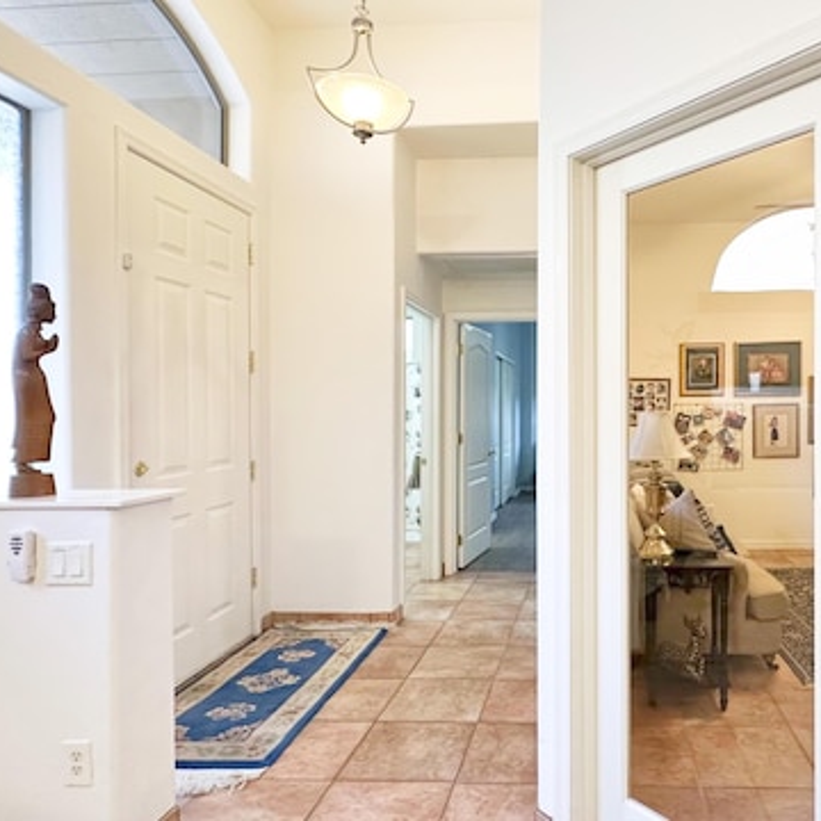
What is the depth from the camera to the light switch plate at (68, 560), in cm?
184.6
